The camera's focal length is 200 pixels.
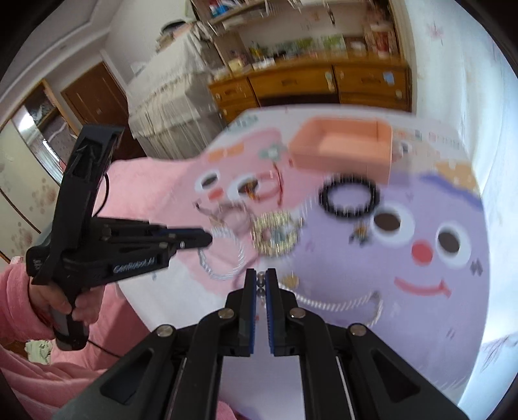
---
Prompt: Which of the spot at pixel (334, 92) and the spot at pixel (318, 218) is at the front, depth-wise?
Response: The spot at pixel (318, 218).

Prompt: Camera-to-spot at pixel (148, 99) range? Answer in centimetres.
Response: 139.9 centimeters.

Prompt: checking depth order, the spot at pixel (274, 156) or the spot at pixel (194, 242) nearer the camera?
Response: The spot at pixel (194, 242).

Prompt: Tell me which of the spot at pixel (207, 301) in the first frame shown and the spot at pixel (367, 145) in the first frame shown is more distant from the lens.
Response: The spot at pixel (367, 145) in the first frame shown.

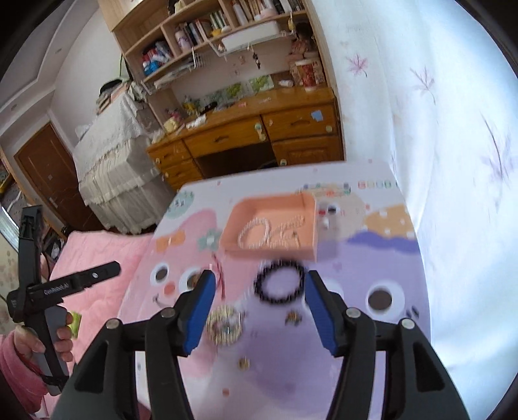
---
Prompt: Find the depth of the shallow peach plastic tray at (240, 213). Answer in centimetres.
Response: 42.7 centimeters.

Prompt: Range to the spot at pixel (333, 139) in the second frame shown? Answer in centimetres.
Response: 82.4 centimeters.

